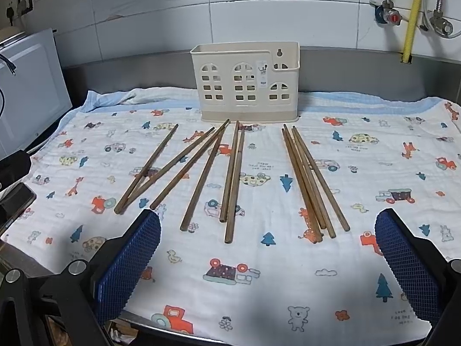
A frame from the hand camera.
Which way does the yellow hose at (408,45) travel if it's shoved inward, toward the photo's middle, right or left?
left
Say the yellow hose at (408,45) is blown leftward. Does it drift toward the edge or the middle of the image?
the middle
